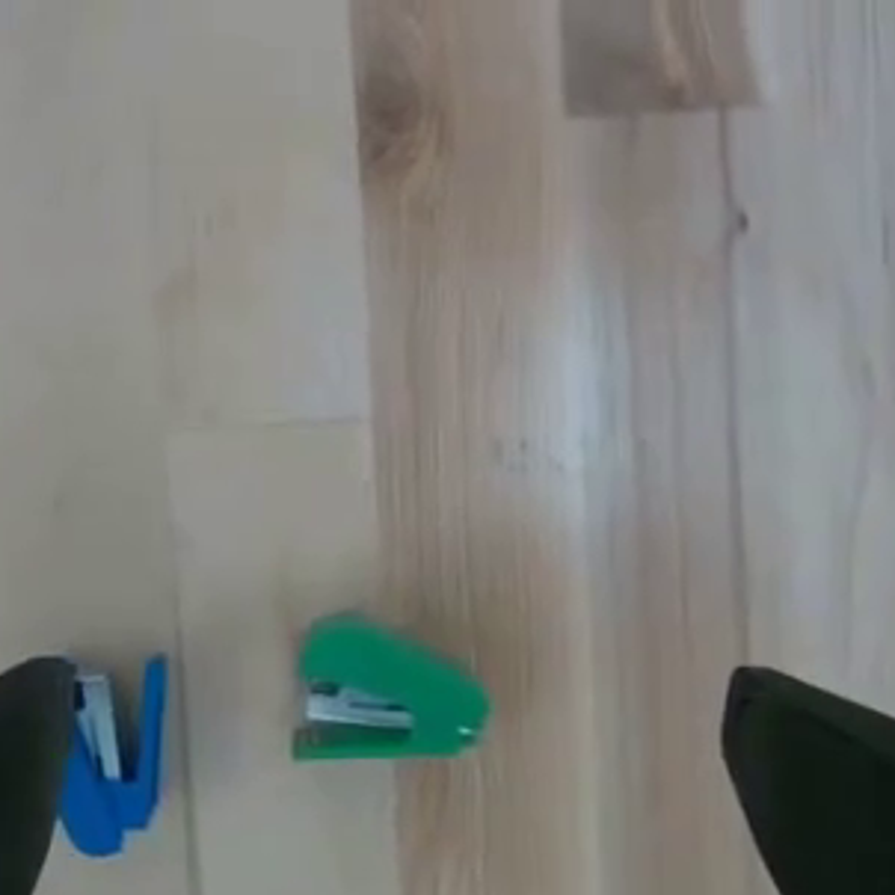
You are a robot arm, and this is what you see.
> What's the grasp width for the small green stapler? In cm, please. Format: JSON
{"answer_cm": 2.5}
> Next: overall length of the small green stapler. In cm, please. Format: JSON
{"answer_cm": 3.6}
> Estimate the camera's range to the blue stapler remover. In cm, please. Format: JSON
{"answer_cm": 19.4}
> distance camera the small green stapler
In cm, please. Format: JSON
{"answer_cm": 19.1}
